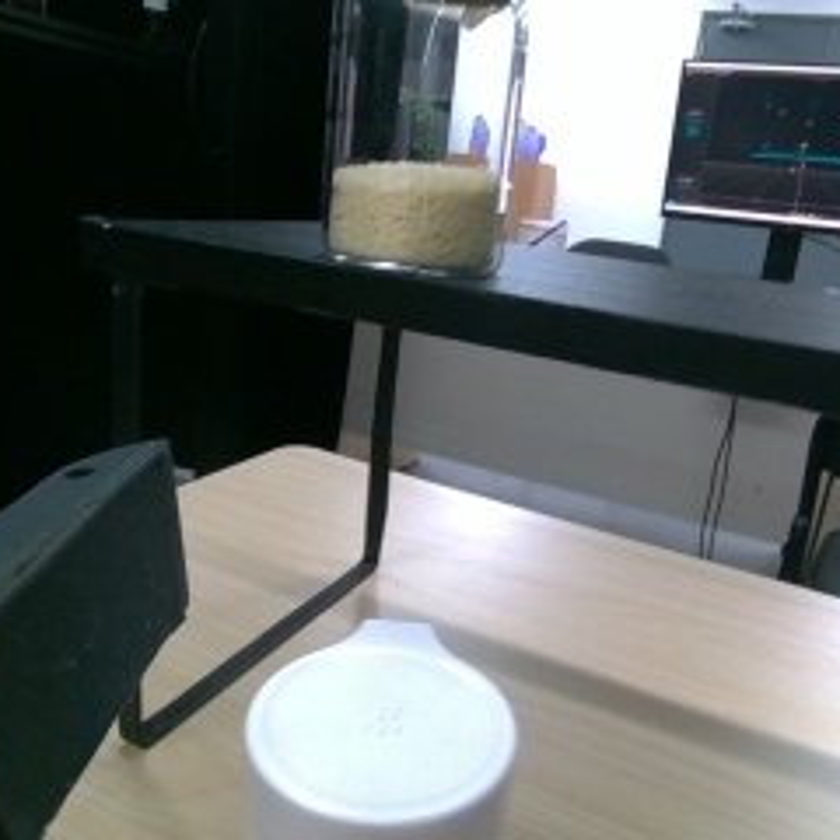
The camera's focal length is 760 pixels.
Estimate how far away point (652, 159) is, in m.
4.41
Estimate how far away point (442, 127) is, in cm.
21.5
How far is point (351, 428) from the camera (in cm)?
189.6
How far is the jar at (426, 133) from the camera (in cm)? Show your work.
Physical size ≈ 5.3 cm
Endpoints: (331, 126), (509, 140)
Apparent size = √((509 - 331)² + (140 - 126)²) = 179 px
Depth = focal length × physical size / apparent size = 760 × 5.3 / 179 = 22.5 cm
